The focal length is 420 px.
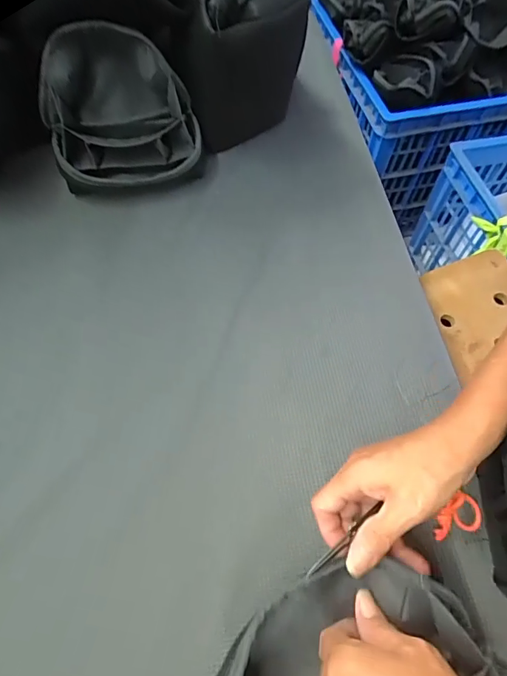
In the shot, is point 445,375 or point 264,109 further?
point 264,109

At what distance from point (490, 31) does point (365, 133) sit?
0.354 metres

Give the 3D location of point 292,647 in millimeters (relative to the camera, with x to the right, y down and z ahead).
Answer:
(25, 201, 269)

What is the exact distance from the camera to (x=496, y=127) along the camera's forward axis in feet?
3.817

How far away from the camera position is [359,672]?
0.191 meters

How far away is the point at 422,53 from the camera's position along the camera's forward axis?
1060 millimetres

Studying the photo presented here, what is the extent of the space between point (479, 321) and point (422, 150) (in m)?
0.709

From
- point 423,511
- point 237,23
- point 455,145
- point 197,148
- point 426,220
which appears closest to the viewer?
point 423,511

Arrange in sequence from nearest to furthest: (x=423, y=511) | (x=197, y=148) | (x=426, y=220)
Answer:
(x=423, y=511)
(x=197, y=148)
(x=426, y=220)

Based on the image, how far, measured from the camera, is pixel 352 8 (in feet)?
4.070

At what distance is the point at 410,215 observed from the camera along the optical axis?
1473 millimetres

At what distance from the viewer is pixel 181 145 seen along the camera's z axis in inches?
20.40

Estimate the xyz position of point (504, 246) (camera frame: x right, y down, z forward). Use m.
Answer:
(0.535, -0.195, 0.894)

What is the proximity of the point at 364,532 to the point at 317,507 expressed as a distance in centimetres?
4.0

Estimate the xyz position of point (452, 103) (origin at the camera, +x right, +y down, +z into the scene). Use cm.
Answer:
(49.5, -58.4, 105.4)

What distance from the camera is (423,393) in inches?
15.78

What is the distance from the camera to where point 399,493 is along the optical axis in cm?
25.6

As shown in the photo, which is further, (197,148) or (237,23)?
(197,148)

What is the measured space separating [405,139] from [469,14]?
0.281m

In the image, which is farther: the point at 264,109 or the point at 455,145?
the point at 455,145

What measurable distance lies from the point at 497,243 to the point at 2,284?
936 mm

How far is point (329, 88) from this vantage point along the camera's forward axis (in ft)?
2.296

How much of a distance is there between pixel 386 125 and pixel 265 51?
738mm
